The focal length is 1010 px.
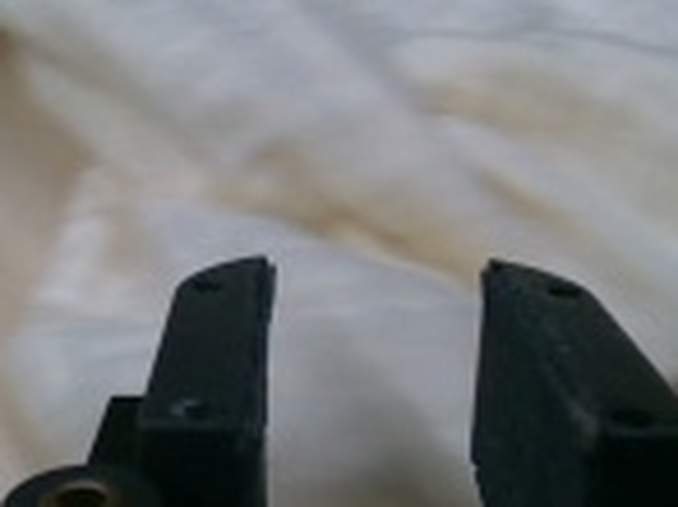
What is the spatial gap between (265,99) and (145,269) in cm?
3.6

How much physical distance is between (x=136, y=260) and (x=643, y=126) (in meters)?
0.086

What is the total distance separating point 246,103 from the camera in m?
0.171

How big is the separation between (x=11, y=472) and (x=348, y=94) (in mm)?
83

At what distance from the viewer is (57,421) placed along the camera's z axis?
0.147m

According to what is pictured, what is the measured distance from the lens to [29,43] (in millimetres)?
189

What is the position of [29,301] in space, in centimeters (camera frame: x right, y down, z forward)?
(-5.3, 0.8, 16.9)

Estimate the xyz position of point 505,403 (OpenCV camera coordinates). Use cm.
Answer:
(1.4, 1.3, 8.9)

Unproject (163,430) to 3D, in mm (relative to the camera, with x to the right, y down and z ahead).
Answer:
(-13, 13, 71)

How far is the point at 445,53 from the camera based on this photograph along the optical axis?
0.591ft

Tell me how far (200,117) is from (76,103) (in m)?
0.029

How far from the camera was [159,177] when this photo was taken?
17.8 cm

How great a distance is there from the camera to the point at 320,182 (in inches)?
6.67

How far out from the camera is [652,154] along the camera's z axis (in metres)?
0.166

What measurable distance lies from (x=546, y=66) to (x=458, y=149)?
0.021 m

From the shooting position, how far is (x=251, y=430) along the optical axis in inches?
2.84

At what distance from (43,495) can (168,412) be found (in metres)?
0.011

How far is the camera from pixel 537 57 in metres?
0.175
